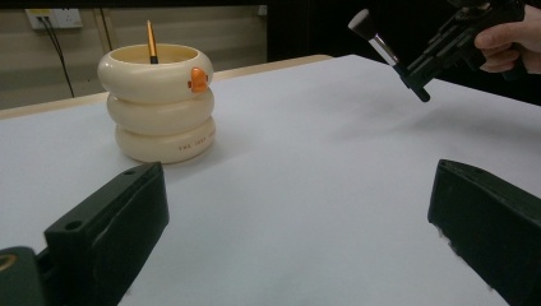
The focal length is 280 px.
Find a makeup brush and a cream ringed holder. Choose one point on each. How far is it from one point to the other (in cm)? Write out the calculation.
Makeup brush: at (377, 38), depth ≈ 33.4 cm
Cream ringed holder: at (160, 106), depth ≈ 24.6 cm
Difference in the image plane ≈ 24.7 cm
Depth difference = 33.4 - 24.6 = 8.8 cm
Straight-line distance = √(difference in the image plane² + depth difference²) = √(24.7² + 8.8²) = 26.2 cm
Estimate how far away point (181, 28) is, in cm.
150.5
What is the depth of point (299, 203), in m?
0.247
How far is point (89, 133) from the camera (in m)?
0.323
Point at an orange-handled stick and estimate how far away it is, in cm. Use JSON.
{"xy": [152, 41], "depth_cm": 28.5}
